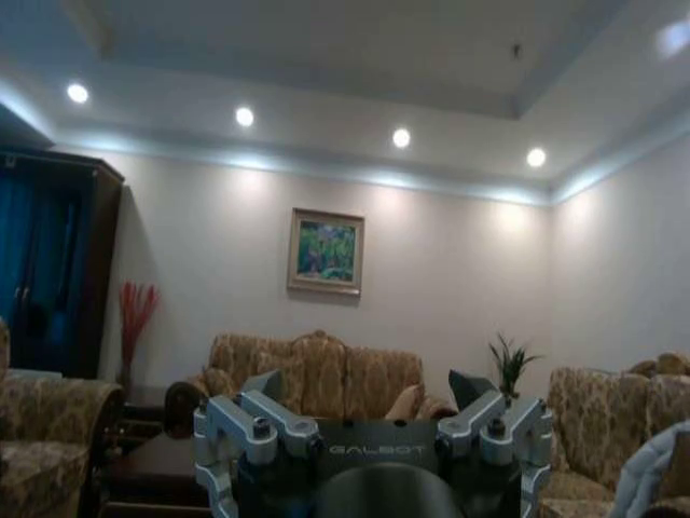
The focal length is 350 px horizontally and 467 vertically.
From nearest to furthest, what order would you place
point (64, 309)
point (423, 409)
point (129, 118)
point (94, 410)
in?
point (94, 410), point (423, 409), point (64, 309), point (129, 118)

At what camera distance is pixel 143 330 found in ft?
11.445

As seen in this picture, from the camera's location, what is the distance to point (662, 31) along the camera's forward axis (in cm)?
220.6

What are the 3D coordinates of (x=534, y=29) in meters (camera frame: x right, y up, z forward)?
(1.260, 1.195, 2.378)

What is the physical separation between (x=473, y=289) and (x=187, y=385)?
291.5cm

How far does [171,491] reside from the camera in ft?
4.869

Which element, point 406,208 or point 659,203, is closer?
point 659,203

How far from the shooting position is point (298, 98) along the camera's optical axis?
3081 mm

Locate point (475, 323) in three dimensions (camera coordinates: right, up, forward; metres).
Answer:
(1.381, -0.488, 3.817)

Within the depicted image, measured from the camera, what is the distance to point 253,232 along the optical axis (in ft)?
12.208

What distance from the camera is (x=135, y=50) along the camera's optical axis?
2.800 metres

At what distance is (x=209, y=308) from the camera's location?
3.579m

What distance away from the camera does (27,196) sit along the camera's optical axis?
318.9 cm

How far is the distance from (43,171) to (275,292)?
2255 millimetres

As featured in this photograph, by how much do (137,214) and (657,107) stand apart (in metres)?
4.785

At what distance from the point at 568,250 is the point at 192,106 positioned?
3.981 m

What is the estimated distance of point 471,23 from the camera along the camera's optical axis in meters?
2.385

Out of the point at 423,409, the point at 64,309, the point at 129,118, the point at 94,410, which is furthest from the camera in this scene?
the point at 129,118

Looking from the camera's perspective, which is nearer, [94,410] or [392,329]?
[94,410]

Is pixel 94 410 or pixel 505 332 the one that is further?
pixel 505 332

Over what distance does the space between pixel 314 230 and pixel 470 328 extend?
187.3 cm

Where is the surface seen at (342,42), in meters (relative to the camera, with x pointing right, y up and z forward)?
(-0.054, 1.248, 2.638)

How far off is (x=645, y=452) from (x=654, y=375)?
734 millimetres
